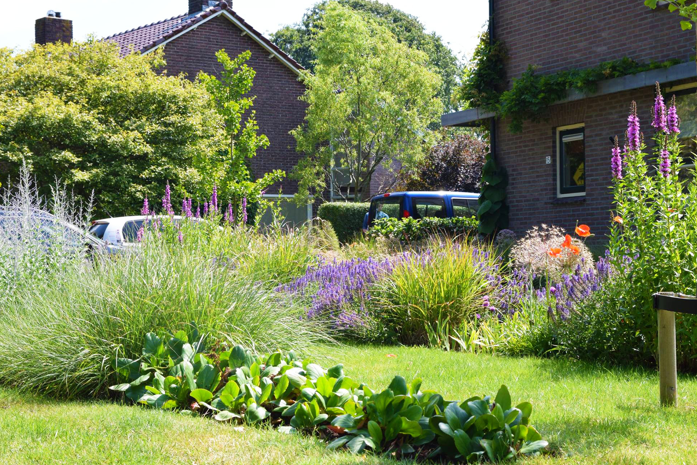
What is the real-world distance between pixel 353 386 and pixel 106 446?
1.50 metres

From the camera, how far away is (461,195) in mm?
16808

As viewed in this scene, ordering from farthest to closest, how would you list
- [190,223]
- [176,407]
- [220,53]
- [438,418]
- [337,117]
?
1. [337,117]
2. [220,53]
3. [190,223]
4. [176,407]
5. [438,418]

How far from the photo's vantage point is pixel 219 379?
15.1 ft

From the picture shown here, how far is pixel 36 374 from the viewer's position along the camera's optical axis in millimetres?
5114

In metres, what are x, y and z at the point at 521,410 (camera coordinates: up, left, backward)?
(-0.91, -0.89, -3.52)

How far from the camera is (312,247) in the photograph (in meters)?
9.81

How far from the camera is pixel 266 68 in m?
27.4

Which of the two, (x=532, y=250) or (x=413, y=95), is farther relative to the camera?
(x=413, y=95)

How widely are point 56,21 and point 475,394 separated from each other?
1023 inches

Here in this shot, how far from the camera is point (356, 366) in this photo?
5871 mm

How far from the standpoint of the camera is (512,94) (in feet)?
41.4

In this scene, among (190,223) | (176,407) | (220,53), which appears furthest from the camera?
(220,53)

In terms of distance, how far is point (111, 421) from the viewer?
4.07 metres

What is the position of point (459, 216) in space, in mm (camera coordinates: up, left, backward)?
(391, -2676, -16618)

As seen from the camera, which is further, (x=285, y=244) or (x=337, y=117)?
(x=337, y=117)

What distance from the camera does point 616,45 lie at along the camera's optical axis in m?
11.6

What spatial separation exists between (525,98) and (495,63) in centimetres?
155

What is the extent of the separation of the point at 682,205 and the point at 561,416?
85.4 inches

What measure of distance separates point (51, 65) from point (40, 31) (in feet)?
26.6

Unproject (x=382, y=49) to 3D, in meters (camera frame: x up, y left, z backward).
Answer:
(6.55, -1.22, -24.70)

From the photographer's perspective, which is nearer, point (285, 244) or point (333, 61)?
point (285, 244)

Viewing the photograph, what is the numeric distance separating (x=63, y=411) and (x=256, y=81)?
23.9m
